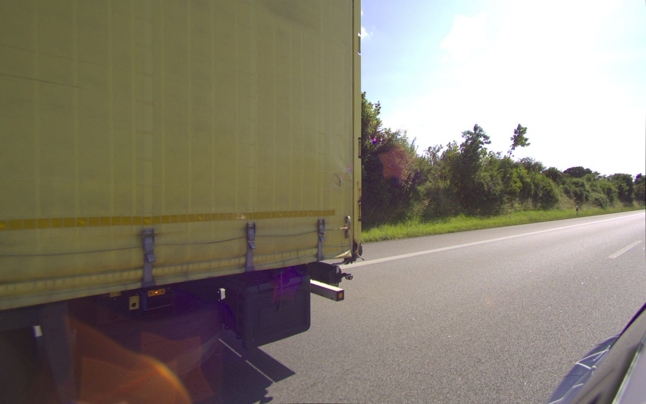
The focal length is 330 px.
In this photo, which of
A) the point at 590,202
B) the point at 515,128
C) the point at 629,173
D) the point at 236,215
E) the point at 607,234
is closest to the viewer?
the point at 236,215

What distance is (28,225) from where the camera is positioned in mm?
1662

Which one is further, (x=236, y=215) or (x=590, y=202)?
(x=590, y=202)

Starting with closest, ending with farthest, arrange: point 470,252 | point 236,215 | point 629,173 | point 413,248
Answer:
point 236,215 < point 470,252 < point 413,248 < point 629,173

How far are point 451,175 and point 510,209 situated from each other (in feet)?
21.7

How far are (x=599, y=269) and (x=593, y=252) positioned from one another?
287 centimetres

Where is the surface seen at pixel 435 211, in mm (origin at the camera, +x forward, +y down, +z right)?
(21630, 832, 7561)

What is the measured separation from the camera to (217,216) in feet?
7.35

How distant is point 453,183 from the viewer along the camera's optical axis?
2654 centimetres

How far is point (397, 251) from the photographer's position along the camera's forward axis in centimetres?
950

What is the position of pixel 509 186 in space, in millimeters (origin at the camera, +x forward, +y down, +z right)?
(30975, -1055, 17660)

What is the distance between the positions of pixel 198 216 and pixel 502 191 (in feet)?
103

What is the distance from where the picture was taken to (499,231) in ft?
51.0

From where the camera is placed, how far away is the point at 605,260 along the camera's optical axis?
832 cm

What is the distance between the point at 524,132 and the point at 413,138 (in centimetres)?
1876

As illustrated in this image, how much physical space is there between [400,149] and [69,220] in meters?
16.3

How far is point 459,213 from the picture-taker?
23204 millimetres

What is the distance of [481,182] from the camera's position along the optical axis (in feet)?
84.1

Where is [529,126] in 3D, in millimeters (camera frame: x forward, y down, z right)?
(32771, -6804, 20686)

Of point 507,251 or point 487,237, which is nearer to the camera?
point 507,251

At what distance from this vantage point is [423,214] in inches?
812

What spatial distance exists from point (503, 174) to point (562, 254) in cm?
2087

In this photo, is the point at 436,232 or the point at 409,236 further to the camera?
the point at 436,232
